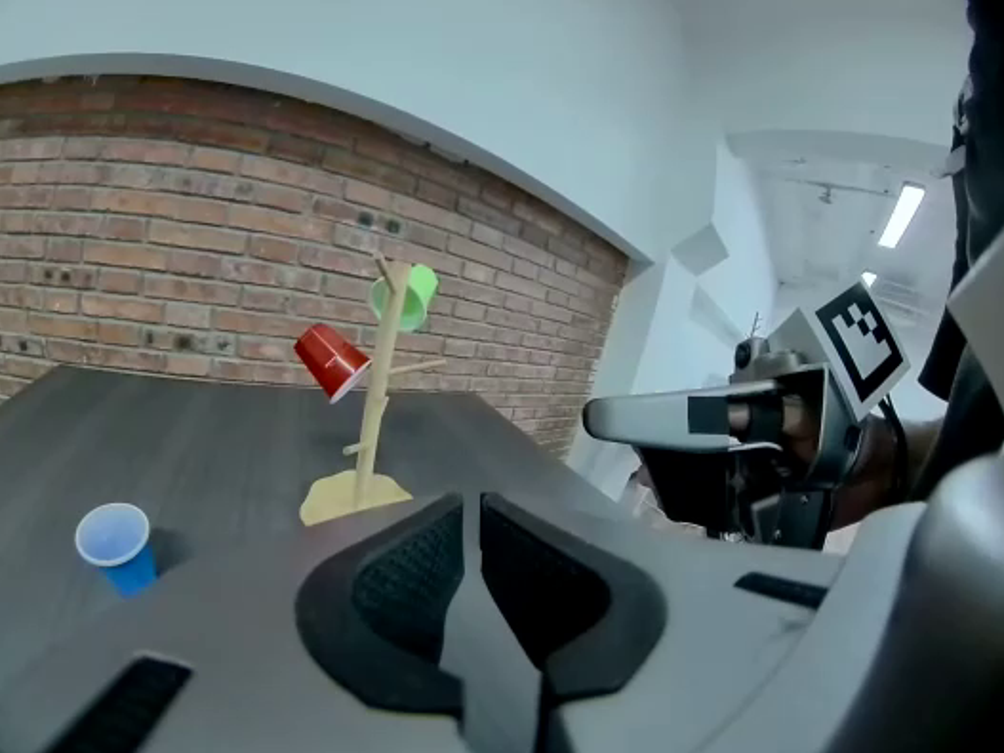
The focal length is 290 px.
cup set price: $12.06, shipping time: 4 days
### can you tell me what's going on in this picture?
a gripper with black fingers points at a dark table holding a wooden stand with a red cup and a green cup hung on it, plus a blue cup off to the left, while another handheld device is visible on the right.

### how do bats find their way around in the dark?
many bats use echolocation, making sounds and listening for the echoes.

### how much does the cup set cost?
$12.06

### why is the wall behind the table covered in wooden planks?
it's actually a brick wall behind the table, not wooden planks.

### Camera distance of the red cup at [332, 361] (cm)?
30 centimeters

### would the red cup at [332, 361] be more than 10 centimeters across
no

